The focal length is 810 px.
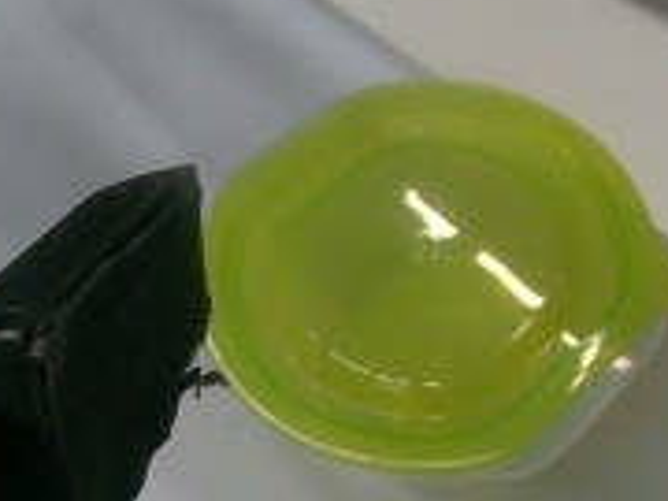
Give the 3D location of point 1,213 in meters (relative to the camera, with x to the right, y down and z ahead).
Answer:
(-0.119, -0.014, 0.309)

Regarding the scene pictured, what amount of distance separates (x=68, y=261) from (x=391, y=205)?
134 mm

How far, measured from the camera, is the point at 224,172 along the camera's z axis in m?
0.299

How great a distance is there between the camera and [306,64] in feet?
1.067

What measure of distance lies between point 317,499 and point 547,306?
0.284 feet

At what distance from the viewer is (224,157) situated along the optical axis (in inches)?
11.94

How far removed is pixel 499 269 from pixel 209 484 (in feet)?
0.337

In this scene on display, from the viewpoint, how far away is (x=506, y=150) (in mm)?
202

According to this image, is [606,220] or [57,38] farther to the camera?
[57,38]

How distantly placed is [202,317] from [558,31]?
23.3 centimetres

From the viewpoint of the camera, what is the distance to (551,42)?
285 mm

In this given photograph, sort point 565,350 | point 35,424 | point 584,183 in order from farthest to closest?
point 584,183, point 565,350, point 35,424

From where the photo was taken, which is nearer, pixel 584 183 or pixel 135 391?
pixel 135 391

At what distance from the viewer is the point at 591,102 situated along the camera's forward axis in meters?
0.265

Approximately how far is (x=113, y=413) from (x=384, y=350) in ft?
0.358

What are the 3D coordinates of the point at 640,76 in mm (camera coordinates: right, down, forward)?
(107, -61, 267)

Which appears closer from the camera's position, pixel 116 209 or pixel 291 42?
pixel 116 209

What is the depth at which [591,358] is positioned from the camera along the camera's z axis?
0.532 ft

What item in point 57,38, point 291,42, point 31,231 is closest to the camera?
point 31,231

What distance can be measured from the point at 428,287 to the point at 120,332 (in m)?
0.119

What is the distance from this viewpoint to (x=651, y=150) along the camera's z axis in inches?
9.78

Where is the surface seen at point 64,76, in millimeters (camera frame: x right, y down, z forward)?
(-111, -74, 349)

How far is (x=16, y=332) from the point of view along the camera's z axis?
0.218ft
